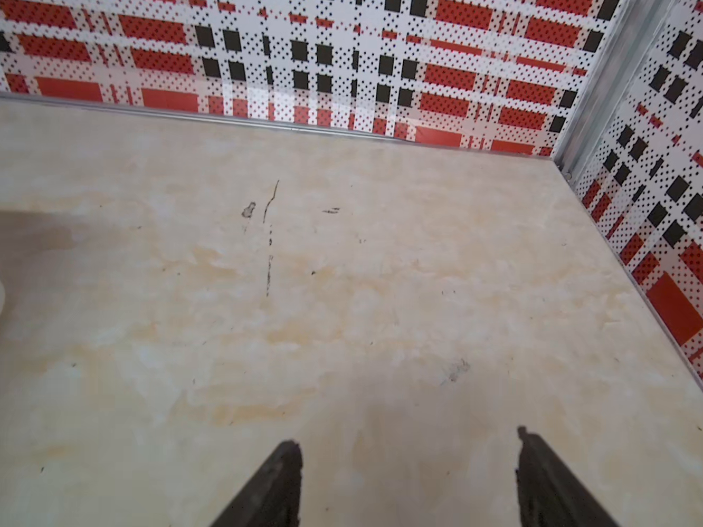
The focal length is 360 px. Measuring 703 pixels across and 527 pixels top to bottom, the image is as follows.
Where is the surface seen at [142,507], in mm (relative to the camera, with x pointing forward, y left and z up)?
(195, 104, -115)

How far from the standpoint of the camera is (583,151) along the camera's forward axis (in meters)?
0.476

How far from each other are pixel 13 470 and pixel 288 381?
0.455 feet

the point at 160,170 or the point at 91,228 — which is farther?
the point at 160,170

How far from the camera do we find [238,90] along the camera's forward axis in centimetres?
48.0

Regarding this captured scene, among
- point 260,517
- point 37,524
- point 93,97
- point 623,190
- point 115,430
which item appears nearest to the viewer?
point 260,517

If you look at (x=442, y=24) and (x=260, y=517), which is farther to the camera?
(x=442, y=24)

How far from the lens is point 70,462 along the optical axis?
0.210 m

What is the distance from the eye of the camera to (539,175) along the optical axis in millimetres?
458

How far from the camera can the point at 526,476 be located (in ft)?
0.251

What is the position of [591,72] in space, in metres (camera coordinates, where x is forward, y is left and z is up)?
(0.433, -0.320, 0.237)

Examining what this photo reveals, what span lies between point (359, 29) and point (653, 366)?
0.445 meters

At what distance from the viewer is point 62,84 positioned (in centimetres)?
48.2

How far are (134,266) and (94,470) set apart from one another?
148 mm

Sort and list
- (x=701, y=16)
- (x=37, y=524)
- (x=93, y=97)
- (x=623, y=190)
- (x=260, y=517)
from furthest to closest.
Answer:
1. (x=93, y=97)
2. (x=623, y=190)
3. (x=701, y=16)
4. (x=37, y=524)
5. (x=260, y=517)

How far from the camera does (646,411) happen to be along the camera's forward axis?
0.760ft

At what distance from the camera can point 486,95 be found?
0.463 m

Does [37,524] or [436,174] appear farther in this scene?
[436,174]

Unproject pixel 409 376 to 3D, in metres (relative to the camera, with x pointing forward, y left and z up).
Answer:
(0.249, -0.043, -0.075)

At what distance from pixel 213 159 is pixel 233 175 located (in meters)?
0.043

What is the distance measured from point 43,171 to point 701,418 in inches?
24.19

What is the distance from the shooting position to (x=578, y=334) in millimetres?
278

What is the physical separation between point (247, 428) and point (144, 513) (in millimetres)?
57
